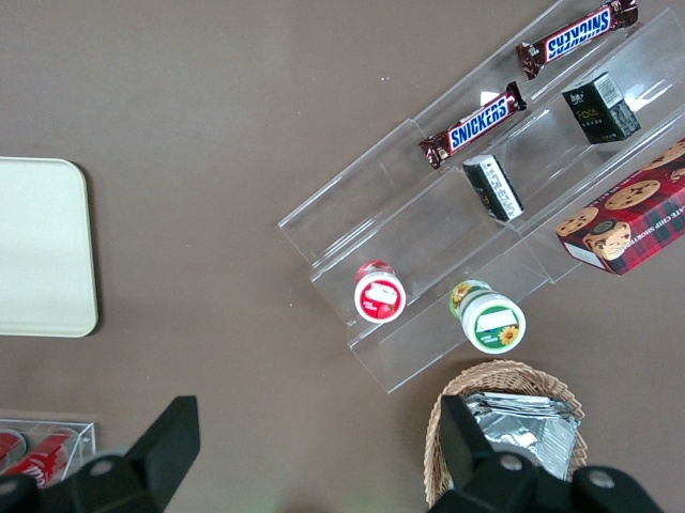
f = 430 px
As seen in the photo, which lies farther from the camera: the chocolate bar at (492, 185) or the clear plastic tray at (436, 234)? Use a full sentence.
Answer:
Of the two, the chocolate bar at (492, 185) and the clear plastic tray at (436, 234), the farther is the clear plastic tray.
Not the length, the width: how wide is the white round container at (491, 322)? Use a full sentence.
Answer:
The breadth of the white round container at (491, 322) is about 1.9 in.
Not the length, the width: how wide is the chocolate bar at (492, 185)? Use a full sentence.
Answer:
Side to side, the width of the chocolate bar at (492, 185) is about 1.4 in.
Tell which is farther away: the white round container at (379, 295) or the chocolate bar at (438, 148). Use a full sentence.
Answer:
Of the white round container at (379, 295) and the chocolate bar at (438, 148), the camera is farther from the chocolate bar.
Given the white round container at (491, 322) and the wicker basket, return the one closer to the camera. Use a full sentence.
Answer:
Looking at the white round container at (491, 322) and the wicker basket, the camera sits closer to the white round container.
